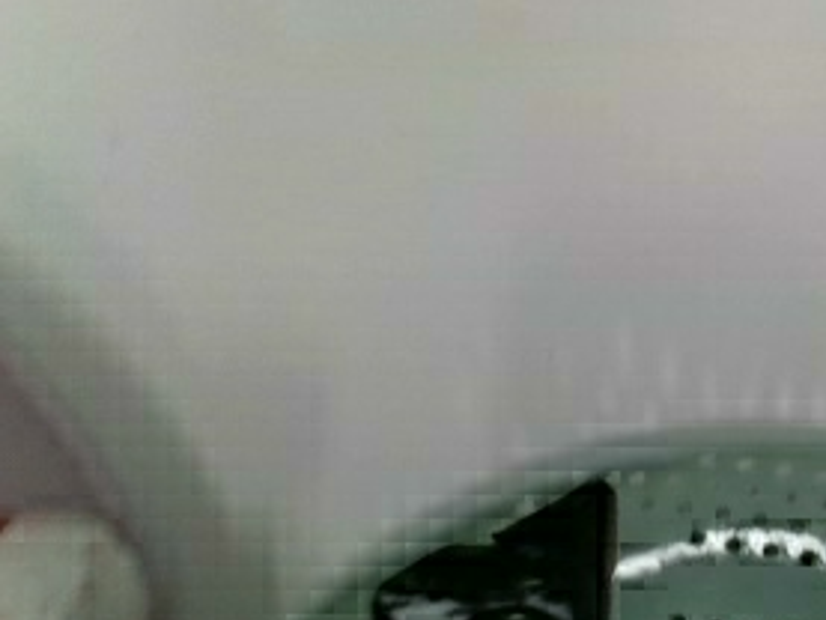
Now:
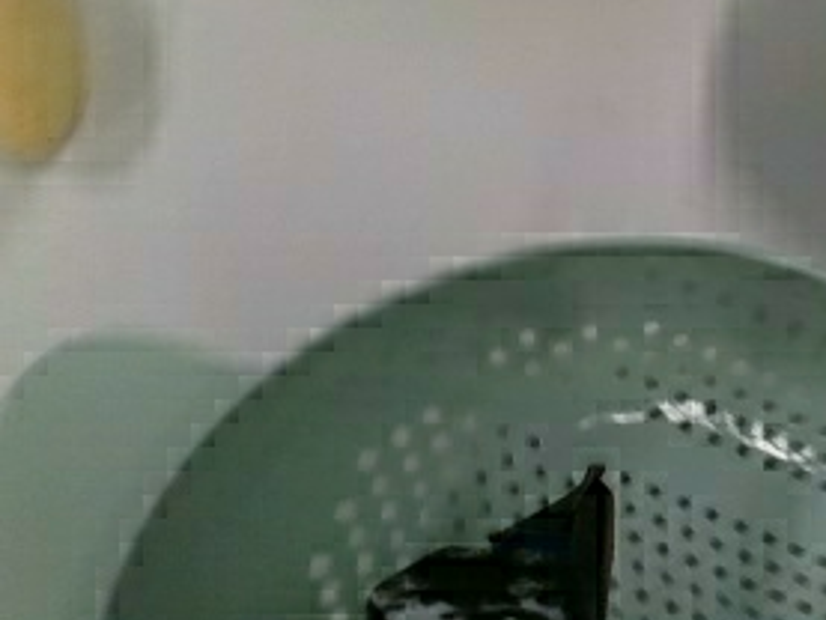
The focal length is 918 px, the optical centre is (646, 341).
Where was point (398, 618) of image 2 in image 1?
on the gripper
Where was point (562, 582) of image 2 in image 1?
on the gripper
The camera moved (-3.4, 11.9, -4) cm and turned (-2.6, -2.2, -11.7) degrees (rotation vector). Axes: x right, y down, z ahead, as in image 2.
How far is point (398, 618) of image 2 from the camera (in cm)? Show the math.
Match in image 1: it moves with the camera, so can't triangulate
Estimated depth ≈ 10.5 cm
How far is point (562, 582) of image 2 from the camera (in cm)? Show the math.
Match in image 1: it moves with the camera, so can't triangulate
Estimated depth ≈ 11.5 cm
